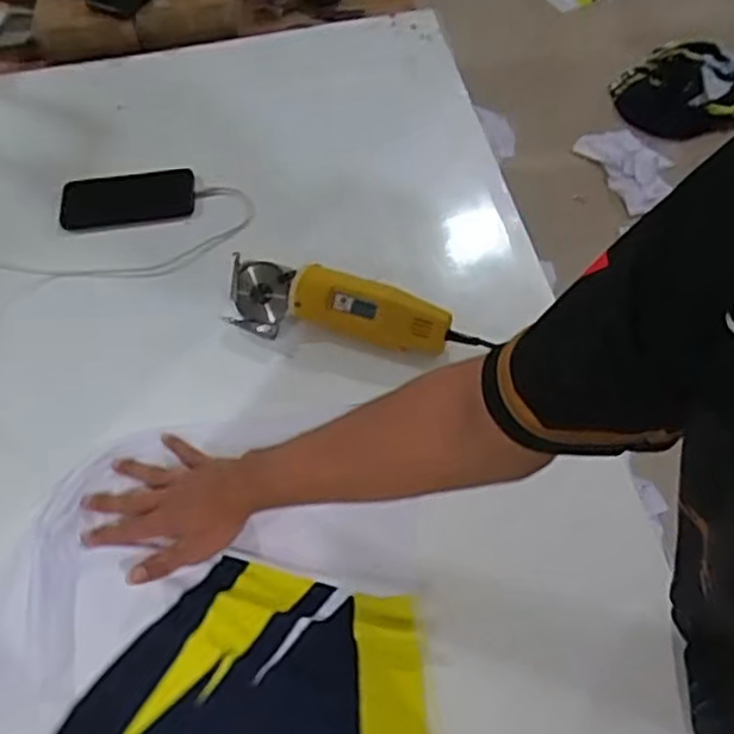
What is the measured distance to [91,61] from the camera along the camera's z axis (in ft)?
3.605

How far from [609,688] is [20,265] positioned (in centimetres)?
77.3

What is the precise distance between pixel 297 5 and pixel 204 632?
3.384 ft

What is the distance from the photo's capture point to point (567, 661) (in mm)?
620

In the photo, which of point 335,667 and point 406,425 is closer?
point 406,425

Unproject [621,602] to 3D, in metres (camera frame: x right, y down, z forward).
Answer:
(0.215, 0.199, 0.641)

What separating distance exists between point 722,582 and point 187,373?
57.7 cm

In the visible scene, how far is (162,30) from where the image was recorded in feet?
3.612

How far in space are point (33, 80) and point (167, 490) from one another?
72.4cm

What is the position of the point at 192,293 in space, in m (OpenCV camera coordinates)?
(-0.201, -0.084, 0.871)

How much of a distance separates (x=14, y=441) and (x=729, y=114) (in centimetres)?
190.4

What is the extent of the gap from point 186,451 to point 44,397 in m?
0.195

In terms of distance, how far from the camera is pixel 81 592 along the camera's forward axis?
669 mm

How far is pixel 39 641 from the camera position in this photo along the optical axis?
64.9cm

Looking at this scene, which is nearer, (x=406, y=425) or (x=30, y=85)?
(x=406, y=425)

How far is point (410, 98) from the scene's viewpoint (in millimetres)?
1031

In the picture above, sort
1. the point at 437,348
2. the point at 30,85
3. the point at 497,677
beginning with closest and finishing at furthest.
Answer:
the point at 497,677 → the point at 437,348 → the point at 30,85

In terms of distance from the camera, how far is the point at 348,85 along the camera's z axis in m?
1.019

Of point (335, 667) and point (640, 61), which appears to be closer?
point (335, 667)

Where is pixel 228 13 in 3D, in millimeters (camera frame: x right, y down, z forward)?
(-217, -552, 1183)

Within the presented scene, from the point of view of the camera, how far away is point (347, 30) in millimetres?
1071

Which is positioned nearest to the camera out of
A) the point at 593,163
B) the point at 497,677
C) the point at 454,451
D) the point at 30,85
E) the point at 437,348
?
the point at 454,451

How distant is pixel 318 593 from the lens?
0.655m
